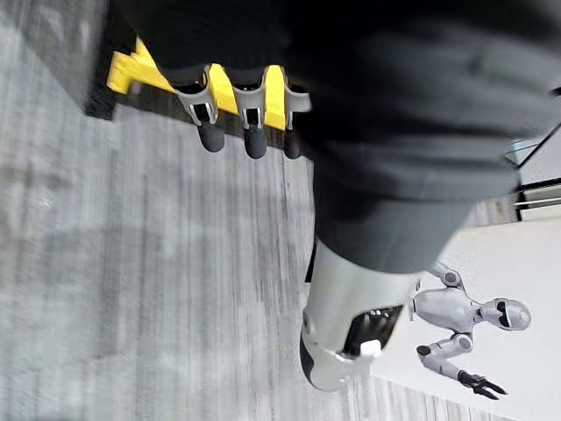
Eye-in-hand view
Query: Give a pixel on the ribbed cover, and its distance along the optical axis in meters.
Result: [394, 104], 0.05 m
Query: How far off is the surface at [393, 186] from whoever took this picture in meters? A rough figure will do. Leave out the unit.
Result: 0.06
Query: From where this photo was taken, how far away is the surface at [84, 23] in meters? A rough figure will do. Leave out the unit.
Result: 0.53
